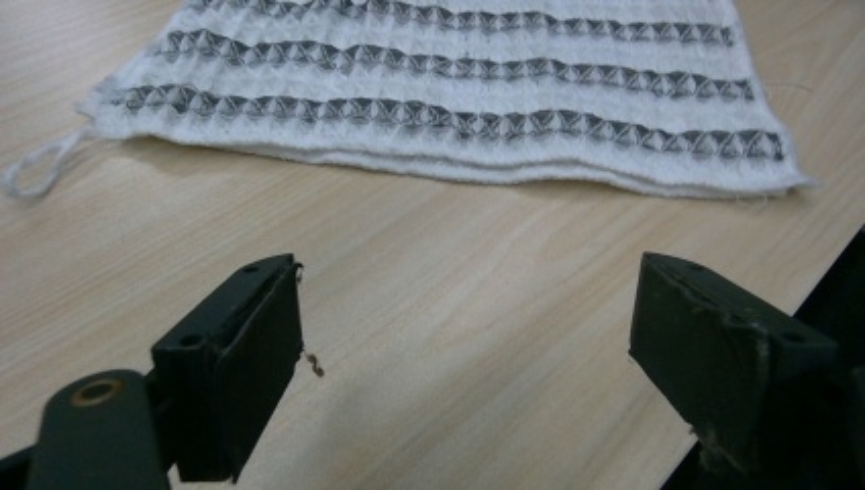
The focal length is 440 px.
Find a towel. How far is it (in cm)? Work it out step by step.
Position in the image: (460, 92)
Edges: (86, 99), (764, 99)
Span in pixels = 764 - 86 = 678 px
Actual span ≈ 28.5 cm
Depth = focal length · actual span / span in pixels = 440 · 28.5 / 678 = 18.5 cm
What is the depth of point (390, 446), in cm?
11.6
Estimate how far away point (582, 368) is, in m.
0.13
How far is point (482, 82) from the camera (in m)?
0.19
